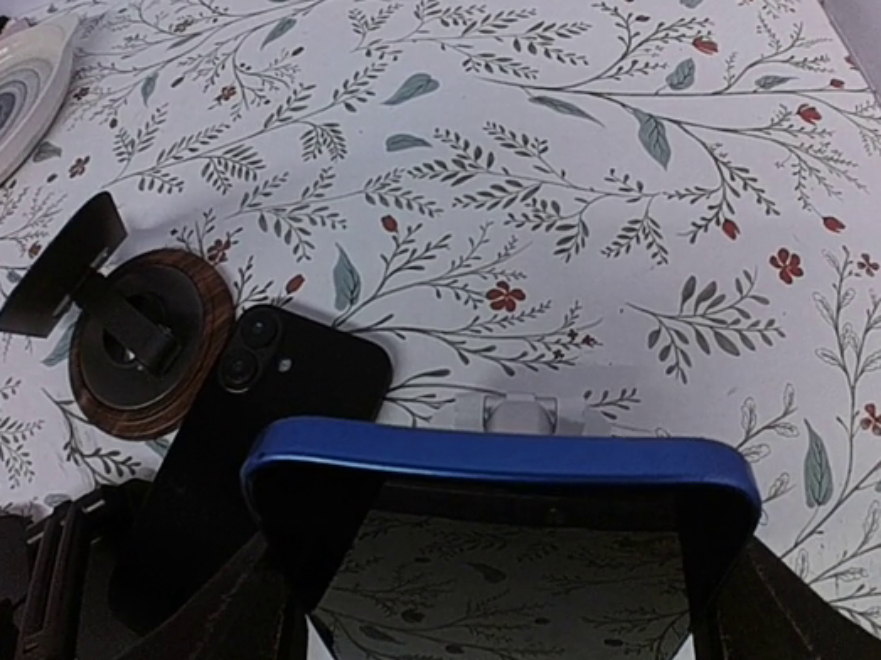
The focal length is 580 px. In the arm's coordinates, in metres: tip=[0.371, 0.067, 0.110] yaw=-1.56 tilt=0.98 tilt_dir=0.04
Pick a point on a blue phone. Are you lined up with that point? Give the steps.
Blue phone: at (432, 548)
Going straight down, the gripper lands at: (500, 552)
Gap right in the picture ≈ -0.008 m
Gap up in the picture ≈ 0.000 m
Picture right, in the arm's axes = (cos(yaw), sin(yaw)) = (cos(-1.56), sin(-1.56)) = (0.011, -1.000)
Picture up, in the arm's axes = (-sin(yaw), cos(yaw)) = (1.000, 0.011)
Move = gap right * picture right + gap up * picture up = -0.008 * (0.011, -1.000) + 0.000 * (1.000, 0.011) = (0.000, 0.008) m
New position = tip + move = (0.371, 0.067) + (0.000, 0.008) = (0.371, 0.075) m
Length of the move = sqrt(0.000^2 + 0.008^2) = 0.008 m
Lined up (within 0.02 m)? 0.008 < 0.02, so yes
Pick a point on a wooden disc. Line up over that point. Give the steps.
Wooden disc: at (150, 421)
Going straight down, the gripper lands at: (500, 552)
Gap right in the picture ≈ -0.149 m
Gap up in the picture ≈ 0.046 m
Picture right, in the arm's axes = (cos(yaw), sin(yaw)) = (cos(-1.56), sin(-1.56)) = (0.011, -1.000)
Picture up, in the arm's axes = (-sin(yaw), cos(yaw)) = (1.000, 0.011)
Move = gap right * picture right + gap up * picture up = -0.149 * (0.011, -1.000) + 0.046 * (1.000, 0.011) = (0.044, 0.150) m
New position = tip + move = (0.371, 0.067) + (0.044, 0.150) = (0.415, 0.217) m
Length of the move = sqrt(0.044^2 + 0.150^2) = 0.156 m
Lined up before moving (within 0.02 m)? 0.156 >= 0.02, so no
